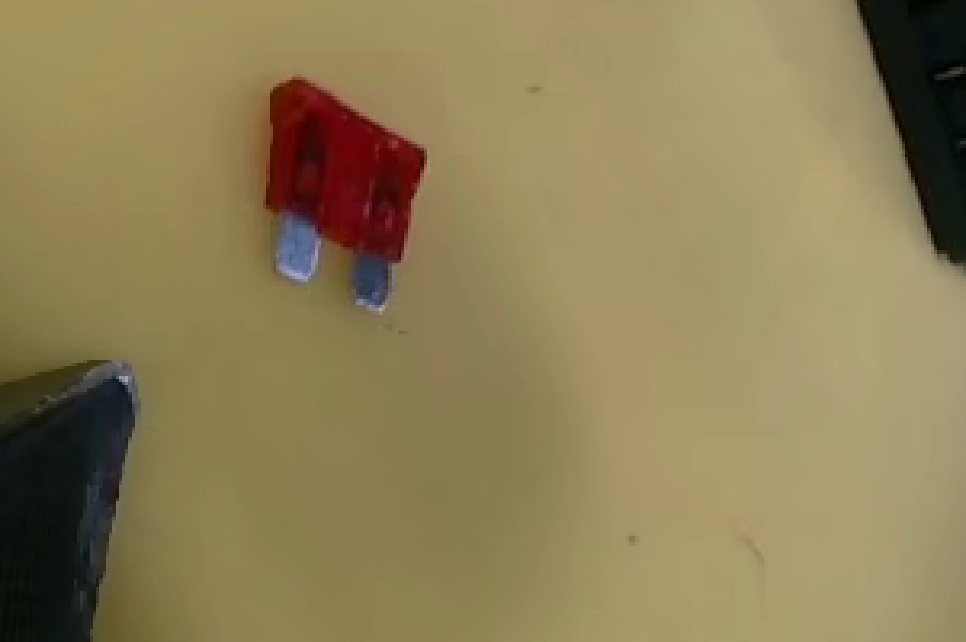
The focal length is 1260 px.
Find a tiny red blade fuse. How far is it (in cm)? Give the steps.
Location: (341, 171)
Edges: (311, 282), (352, 110)
Span in pixels = sqrt((352 - 311)**2 + (282 - 110)**2) = 177 px
True span ~ 1.8 cm
Depth = focal length * true span / span in pixels = 1260 * 1.8 / 177 = 12.8 cm
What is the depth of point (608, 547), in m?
0.146
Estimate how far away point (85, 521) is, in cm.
8.5
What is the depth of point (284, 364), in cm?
11.6
